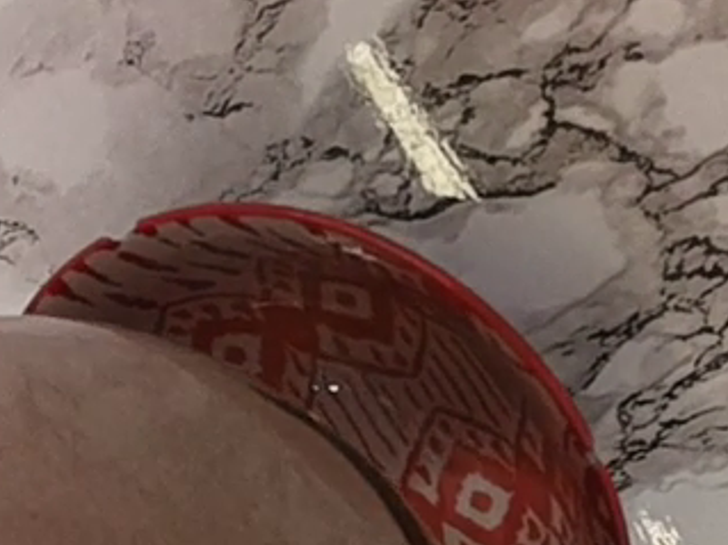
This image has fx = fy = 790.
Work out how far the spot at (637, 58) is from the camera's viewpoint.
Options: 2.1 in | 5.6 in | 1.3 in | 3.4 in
5.6 in
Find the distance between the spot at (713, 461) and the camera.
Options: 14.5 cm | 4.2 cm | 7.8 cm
14.5 cm
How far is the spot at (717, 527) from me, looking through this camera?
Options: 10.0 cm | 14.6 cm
14.6 cm
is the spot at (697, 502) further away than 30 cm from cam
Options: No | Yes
No
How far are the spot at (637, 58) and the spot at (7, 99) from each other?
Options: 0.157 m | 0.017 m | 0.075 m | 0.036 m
0.157 m
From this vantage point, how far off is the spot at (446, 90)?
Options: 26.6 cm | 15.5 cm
15.5 cm
